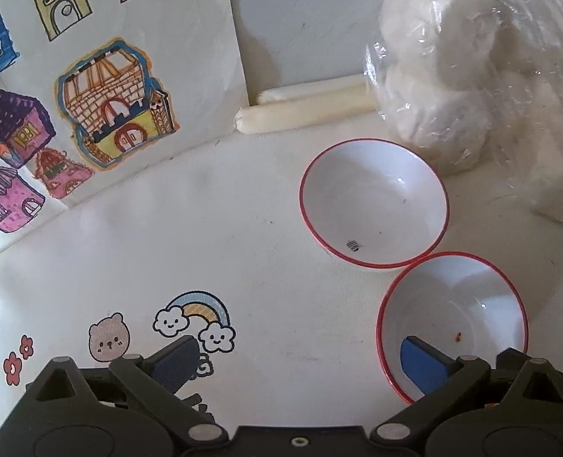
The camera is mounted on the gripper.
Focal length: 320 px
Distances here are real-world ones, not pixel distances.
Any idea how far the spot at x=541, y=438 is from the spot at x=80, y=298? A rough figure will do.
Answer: Around 28 cm
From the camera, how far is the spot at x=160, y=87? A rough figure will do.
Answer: Around 21 cm
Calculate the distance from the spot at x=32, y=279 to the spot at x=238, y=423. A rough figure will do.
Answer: Around 23 cm
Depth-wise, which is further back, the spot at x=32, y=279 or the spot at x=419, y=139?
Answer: The spot at x=32, y=279
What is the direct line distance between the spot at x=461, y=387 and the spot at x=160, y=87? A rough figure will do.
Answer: Around 24 cm
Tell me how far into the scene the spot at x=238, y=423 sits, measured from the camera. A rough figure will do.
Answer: Around 16 cm
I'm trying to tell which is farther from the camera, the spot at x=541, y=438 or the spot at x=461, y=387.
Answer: The spot at x=461, y=387
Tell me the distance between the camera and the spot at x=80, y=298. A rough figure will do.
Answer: Around 21 cm
